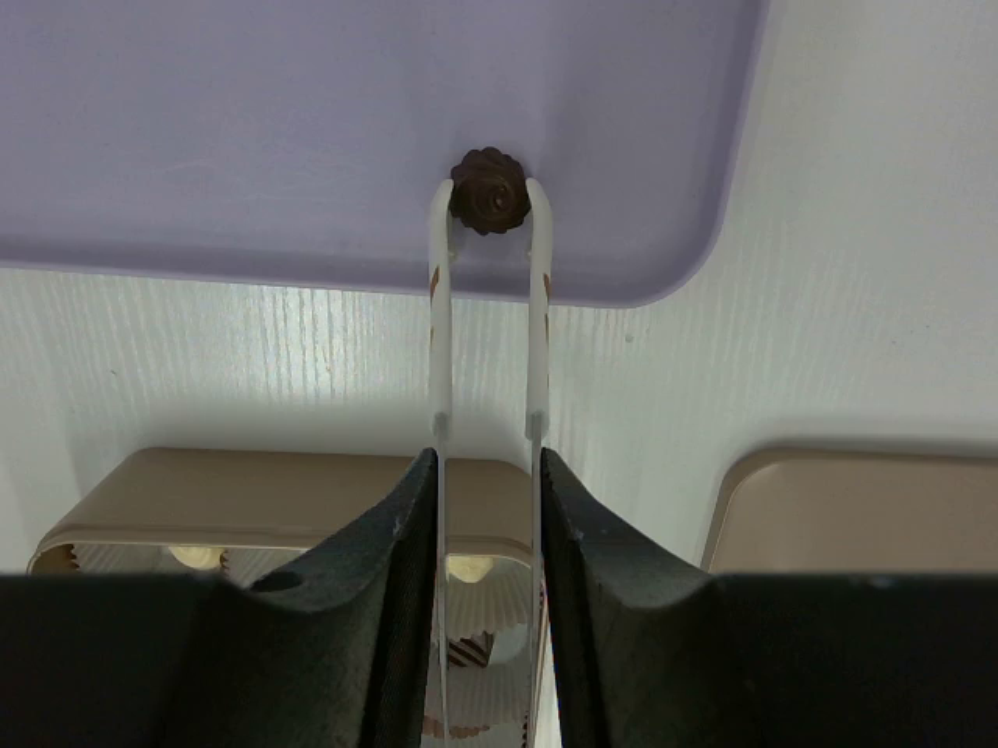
Q1. After a pan to centre the lavender tray at (x=234, y=125) that stops halfway, on which side of centre does the lavender tray at (x=234, y=125) remain, left or right?
A1. left

Q2. If the camera panned left, would the box at (x=234, y=485)'s distance from the centre of the view grow?
A2. no

